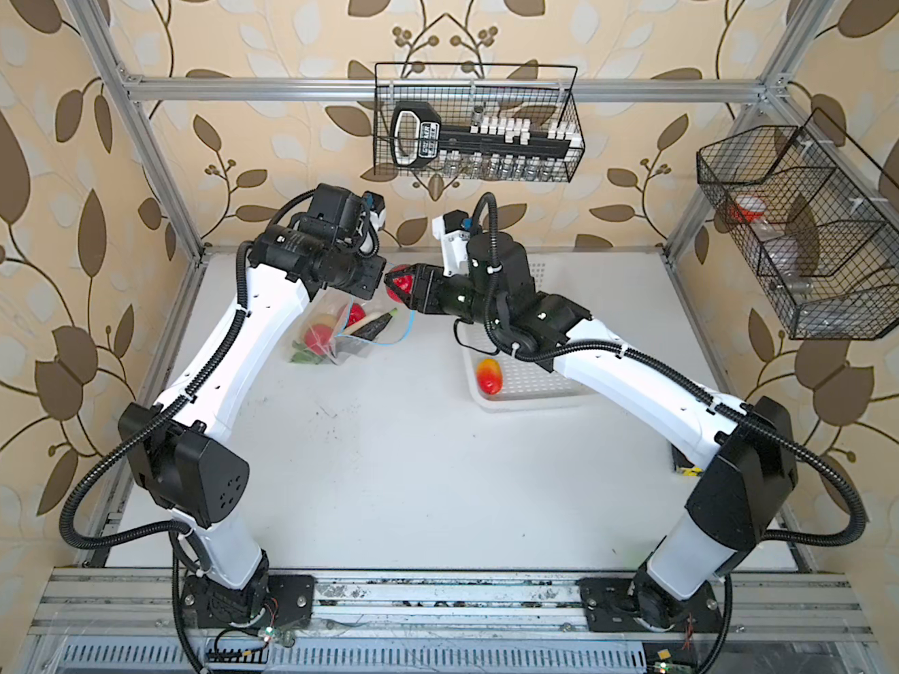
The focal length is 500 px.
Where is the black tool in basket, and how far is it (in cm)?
(491, 148), 84.4 cm
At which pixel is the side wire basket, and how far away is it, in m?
(799, 212), 0.820 m
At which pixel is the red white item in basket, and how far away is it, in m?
(750, 207), 0.817 m
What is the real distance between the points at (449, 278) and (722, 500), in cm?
38.6
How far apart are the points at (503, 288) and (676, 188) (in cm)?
76.2
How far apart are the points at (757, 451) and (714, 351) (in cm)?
69.3
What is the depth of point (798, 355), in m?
0.88
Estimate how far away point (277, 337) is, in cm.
53.0
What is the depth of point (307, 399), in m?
0.98
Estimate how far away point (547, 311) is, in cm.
59.1
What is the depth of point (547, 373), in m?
0.57
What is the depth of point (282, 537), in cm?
90.2
